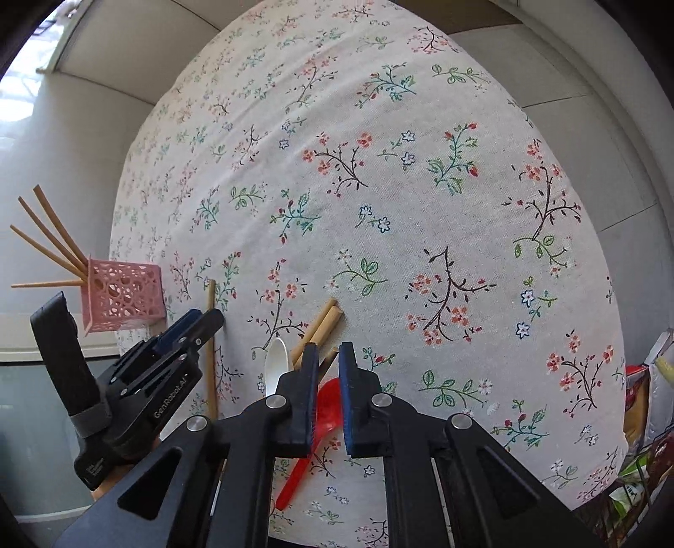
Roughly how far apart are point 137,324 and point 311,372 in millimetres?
286

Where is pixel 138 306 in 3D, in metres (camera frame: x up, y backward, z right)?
(-0.025, -0.237, -0.219)

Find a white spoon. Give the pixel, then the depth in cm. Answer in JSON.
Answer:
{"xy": [276, 362], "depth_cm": 18.5}

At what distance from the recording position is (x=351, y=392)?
0.09 m

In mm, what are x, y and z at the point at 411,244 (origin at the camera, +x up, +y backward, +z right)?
(24, -148, 49)

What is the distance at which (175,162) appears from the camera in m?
0.29

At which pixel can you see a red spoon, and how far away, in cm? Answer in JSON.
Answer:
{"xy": [324, 413], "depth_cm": 16.3}

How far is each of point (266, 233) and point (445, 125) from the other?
0.506 ft

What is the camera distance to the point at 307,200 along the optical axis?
180mm

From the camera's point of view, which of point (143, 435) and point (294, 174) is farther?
point (294, 174)

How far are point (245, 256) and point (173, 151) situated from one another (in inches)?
10.02

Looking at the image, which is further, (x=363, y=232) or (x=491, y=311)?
(x=363, y=232)

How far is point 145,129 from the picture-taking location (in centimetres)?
37.4

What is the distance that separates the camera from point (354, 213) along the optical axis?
0.540ft

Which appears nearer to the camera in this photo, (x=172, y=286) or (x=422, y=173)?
(x=422, y=173)

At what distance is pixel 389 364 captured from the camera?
0.501 feet

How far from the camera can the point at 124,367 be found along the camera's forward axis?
0.528 ft

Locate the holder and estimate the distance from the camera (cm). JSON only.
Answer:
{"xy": [122, 295], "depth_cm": 22.1}

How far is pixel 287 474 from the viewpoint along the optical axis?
0.613 feet

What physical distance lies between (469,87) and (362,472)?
11.48 inches
